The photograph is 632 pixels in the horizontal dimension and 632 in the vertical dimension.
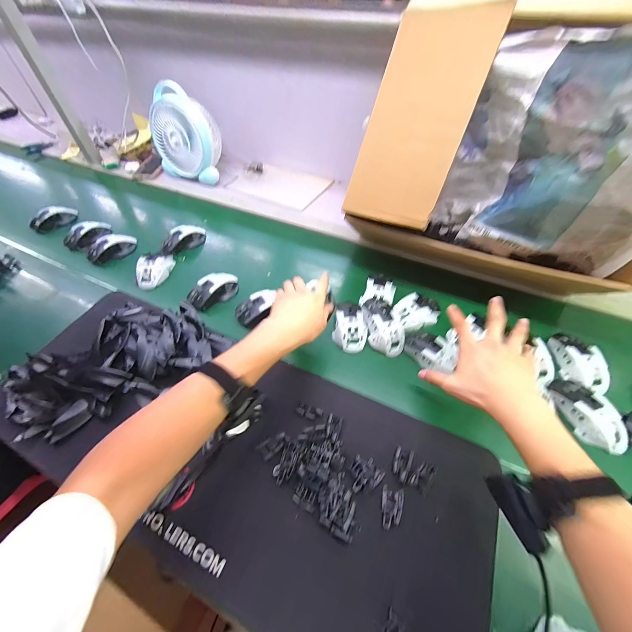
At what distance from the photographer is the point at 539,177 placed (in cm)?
44.7

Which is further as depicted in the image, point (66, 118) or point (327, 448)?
point (66, 118)

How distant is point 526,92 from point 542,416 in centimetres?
46.2

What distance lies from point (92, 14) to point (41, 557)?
140.4 centimetres

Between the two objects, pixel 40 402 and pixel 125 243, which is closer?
pixel 40 402

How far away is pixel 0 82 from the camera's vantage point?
1.342m

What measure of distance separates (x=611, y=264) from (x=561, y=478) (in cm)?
41.7

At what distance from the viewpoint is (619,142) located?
1.162 feet

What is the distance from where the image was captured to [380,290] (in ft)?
1.940

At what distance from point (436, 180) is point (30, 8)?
130.2 cm

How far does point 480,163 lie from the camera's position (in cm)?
53.6

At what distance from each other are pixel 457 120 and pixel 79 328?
819 millimetres

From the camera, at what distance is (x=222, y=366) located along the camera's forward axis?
0.331 metres

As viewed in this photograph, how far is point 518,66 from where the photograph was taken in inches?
16.32

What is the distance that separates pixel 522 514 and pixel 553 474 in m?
0.062

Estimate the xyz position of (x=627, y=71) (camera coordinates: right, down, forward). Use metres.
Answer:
(0.364, -0.286, 0.326)

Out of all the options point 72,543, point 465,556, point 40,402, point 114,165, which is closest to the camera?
point 72,543

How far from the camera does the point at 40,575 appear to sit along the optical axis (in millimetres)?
183

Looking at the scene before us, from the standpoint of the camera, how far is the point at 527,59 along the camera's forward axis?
40.5cm

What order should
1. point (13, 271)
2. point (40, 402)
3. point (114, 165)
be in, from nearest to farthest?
point (40, 402) < point (13, 271) < point (114, 165)

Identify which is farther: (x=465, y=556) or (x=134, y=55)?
(x=134, y=55)

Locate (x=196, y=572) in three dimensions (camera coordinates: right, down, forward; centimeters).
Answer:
(-15.6, 33.6, 36.6)

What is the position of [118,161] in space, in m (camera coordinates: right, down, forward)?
(-0.775, -0.608, 1.096)
